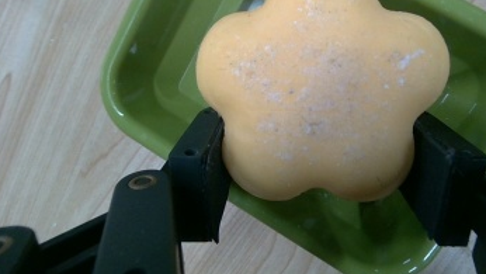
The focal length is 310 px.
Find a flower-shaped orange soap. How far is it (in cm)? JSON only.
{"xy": [323, 66], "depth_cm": 6.0}
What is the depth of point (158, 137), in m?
0.102
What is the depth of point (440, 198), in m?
0.066
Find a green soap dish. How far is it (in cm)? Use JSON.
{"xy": [367, 238], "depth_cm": 10.6}
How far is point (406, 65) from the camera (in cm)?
6.0
